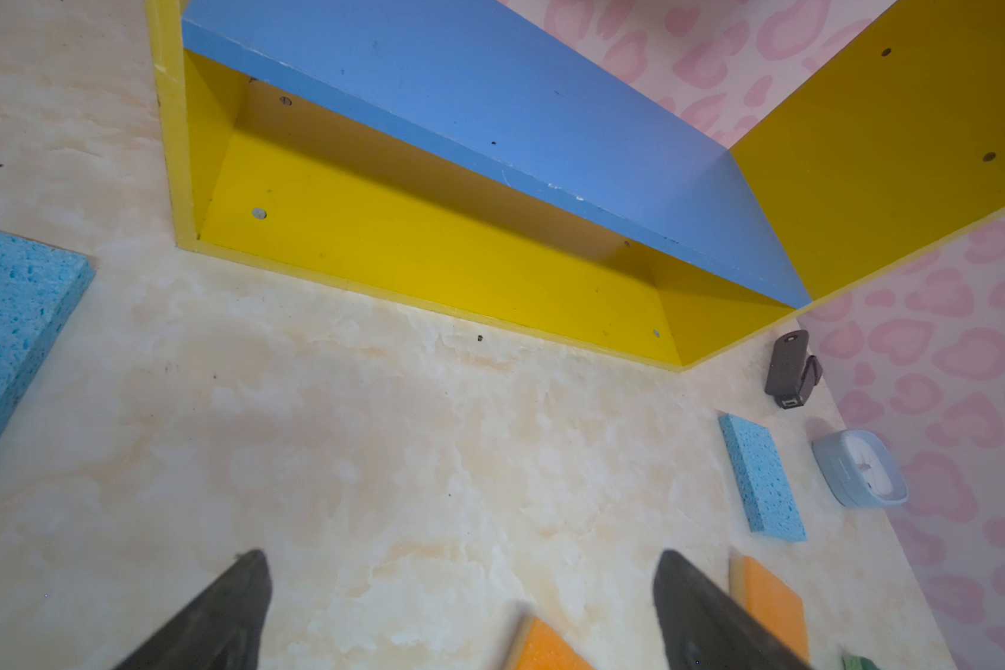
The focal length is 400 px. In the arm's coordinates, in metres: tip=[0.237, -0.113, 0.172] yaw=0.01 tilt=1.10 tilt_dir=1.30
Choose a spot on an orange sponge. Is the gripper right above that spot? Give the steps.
Orange sponge: pixel (760, 592)
Going straight down, the gripper lands at: (312, 599)
Offset right in the image ≈ 0.376 m
Offset up in the image ≈ 0.004 m
Image right, in the arm's axes = (cos(yaw), sin(yaw)) = (cos(0.01), sin(0.01)) = (1.000, 0.010)
Image up, in the arm's axes = (-sin(yaw), cos(yaw)) = (-0.010, 1.000)
Move = offset right · image right + offset up · image up = 0.376 · (1.000, 0.010) + 0.004 · (-0.010, 1.000) = (0.376, 0.008) m
New position = tip + move = (0.237, -0.113) + (0.376, 0.008) = (0.613, -0.105) m
Distance to move = √(0.376² + 0.008²) = 0.376 m
Lined up (within 0.02 m)? 0.376 ≥ 0.02, so no
